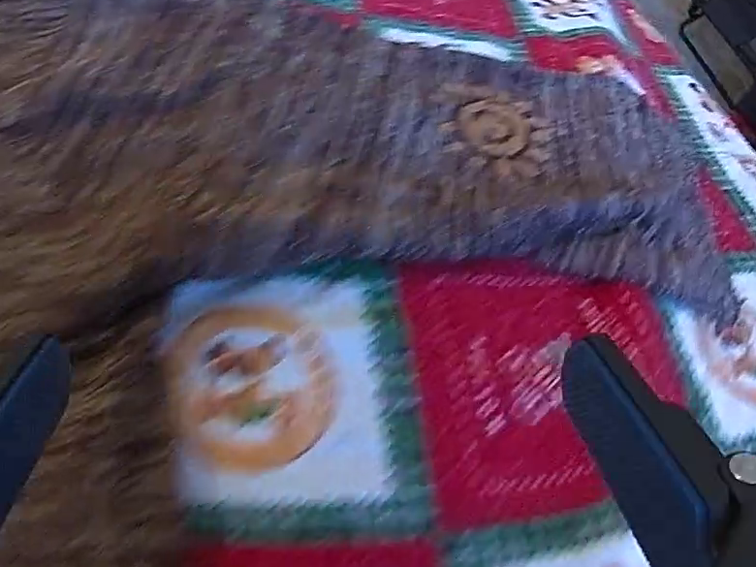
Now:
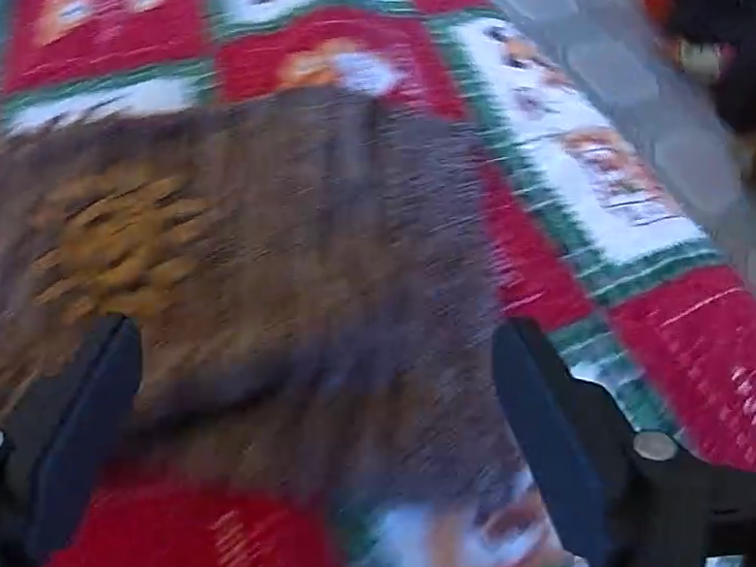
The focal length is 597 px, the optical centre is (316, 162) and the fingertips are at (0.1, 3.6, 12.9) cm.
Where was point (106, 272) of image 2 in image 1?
[494, 144]
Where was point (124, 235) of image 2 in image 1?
[504, 125]
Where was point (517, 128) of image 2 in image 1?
[710, 143]
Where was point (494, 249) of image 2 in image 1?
[707, 200]
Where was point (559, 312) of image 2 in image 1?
[739, 244]
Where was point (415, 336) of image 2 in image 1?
[680, 224]
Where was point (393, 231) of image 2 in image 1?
[659, 169]
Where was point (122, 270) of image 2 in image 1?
[506, 146]
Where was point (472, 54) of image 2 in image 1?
[681, 94]
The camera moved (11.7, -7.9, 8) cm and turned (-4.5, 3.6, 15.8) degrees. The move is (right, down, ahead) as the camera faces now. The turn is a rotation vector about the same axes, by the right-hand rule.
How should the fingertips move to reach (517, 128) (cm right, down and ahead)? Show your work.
In image 1: (710, 143)
Lens distortion: too large to triangulate
Depth ≈ 21.2 cm
Right of the camera ≈ 7.4 cm
Down from the camera ≈ -1.3 cm
From the fingertips = (right, down, depth) − fingertips = (7.4, -1.3, 21.2) − (0.1, 3.6, 12.9) = (7.3, -4.9, 8.3) cm
Between the fingers? no
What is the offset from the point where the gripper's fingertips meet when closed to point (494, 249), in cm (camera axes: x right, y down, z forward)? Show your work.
In image 1: (707, 200)
Lens distortion: too large to triangulate
Depth ≈ 17.7 cm
Right of the camera ≈ 5.5 cm
Down from the camera ≈ 2.7 cm
From the fingertips = (right, down, depth) − fingertips = (5.5, 2.7, 17.7) − (0.1, 3.6, 12.9) = (5.4, -0.9, 4.8) cm
Between the fingers? no
